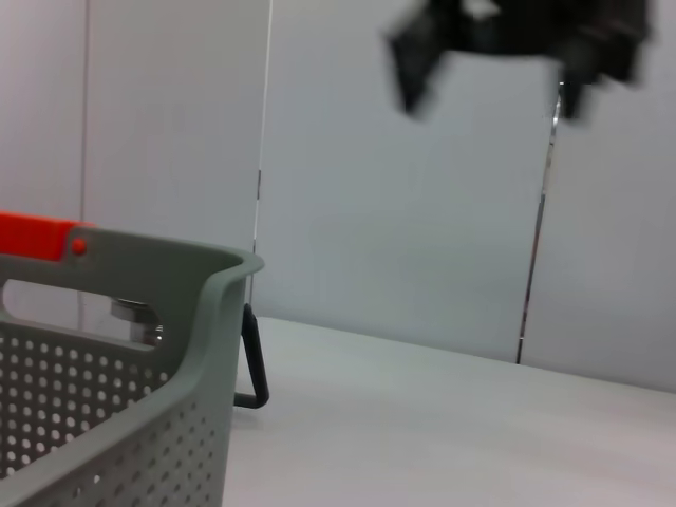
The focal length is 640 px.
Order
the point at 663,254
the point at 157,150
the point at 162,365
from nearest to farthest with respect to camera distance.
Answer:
the point at 162,365 < the point at 663,254 < the point at 157,150

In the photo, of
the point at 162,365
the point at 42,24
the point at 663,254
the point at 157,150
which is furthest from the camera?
the point at 157,150

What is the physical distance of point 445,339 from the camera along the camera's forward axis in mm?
887

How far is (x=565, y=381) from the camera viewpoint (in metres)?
0.780

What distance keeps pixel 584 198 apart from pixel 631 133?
92 millimetres

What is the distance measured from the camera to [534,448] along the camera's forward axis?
1.923 feet

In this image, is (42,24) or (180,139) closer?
(42,24)

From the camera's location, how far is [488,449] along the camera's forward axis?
0.575 m

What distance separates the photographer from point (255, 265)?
294mm

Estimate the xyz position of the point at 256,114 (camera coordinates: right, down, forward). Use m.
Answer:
(-0.103, -0.200, 0.896)

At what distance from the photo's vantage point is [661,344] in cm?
80.8

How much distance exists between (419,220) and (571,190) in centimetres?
19.4

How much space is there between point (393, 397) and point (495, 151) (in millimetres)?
355

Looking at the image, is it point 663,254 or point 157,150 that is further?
point 157,150

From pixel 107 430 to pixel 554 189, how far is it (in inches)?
28.50

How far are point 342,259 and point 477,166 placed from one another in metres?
0.224

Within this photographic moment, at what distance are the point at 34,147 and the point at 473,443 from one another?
473 millimetres

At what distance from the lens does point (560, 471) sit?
545mm

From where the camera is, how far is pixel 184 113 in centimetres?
92.0

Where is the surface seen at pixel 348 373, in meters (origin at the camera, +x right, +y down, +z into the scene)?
(0.020, 0.132, 0.733)

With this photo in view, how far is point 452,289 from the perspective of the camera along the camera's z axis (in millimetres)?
874

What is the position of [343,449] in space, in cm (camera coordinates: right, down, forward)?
(1.1, 16.3, 54.7)

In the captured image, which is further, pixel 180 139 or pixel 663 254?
pixel 180 139
